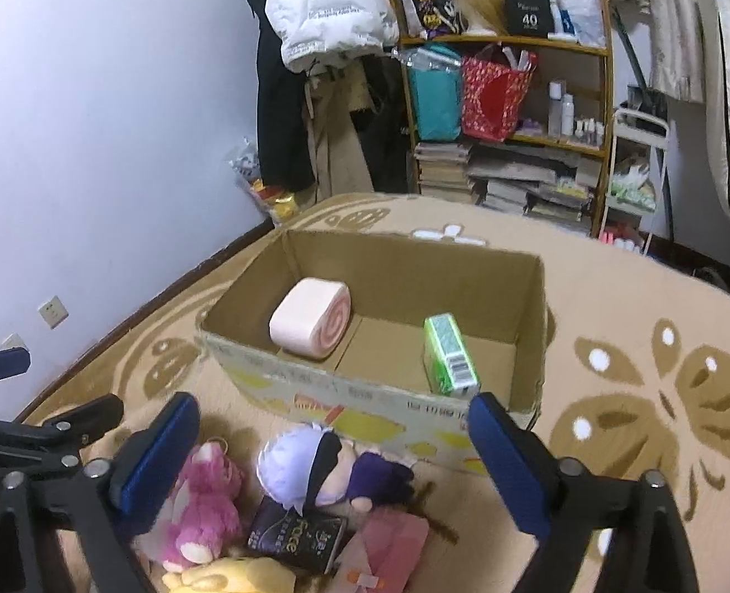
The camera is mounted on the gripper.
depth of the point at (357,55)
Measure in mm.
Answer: 866 millimeters
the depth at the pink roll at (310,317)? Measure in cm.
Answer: 30.8 centimeters
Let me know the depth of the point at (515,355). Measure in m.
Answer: 0.306 meters
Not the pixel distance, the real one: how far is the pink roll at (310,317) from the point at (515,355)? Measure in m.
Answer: 0.199 meters
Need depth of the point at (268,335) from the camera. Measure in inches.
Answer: 13.1 inches
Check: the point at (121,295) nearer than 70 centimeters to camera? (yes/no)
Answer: no
